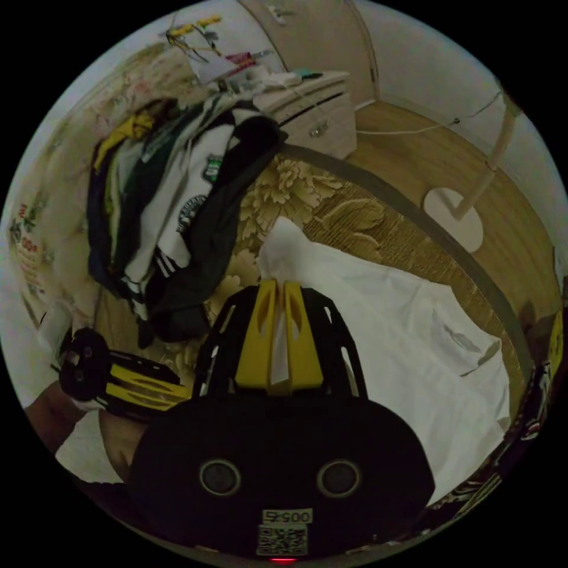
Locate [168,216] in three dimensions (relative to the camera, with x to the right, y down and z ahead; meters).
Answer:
(-0.284, -0.175, 0.324)

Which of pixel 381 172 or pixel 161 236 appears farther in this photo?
pixel 381 172

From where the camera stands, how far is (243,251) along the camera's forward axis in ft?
1.222

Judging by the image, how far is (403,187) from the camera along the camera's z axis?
32.35 inches

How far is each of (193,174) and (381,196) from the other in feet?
1.480

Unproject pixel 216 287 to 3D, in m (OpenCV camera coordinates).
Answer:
(-0.167, -0.003, 0.381)

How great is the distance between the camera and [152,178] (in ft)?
0.945

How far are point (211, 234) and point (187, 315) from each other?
209mm

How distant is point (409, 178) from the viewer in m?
0.811

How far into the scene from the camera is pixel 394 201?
26.8 cm

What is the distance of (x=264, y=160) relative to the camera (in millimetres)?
393

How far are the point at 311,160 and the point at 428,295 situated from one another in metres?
0.411

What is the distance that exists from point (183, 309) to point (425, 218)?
1.887ft

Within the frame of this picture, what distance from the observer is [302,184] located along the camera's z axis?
1.152 feet

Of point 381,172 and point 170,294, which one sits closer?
point 170,294

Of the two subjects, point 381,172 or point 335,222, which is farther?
point 381,172

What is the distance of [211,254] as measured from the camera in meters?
0.379

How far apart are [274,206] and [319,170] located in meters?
0.146

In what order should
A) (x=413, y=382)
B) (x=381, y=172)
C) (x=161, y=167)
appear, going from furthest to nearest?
1. (x=381, y=172)
2. (x=161, y=167)
3. (x=413, y=382)

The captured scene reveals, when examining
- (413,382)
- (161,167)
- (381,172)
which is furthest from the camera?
(381,172)

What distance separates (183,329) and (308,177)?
1.598 ft

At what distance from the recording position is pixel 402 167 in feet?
2.747

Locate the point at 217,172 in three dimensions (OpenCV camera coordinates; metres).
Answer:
(-0.176, -0.300, 0.348)
